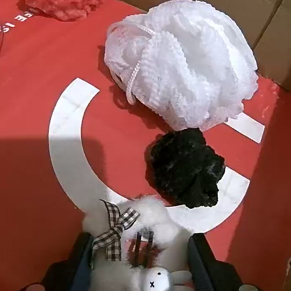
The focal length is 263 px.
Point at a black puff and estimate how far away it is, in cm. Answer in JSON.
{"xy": [184, 168], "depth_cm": 13.0}
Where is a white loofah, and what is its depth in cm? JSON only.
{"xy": [184, 64], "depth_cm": 13.0}
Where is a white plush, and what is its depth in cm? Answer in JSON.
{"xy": [138, 264], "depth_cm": 11.1}
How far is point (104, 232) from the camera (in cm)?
12.0
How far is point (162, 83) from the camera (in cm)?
13.7
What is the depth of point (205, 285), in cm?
8.6
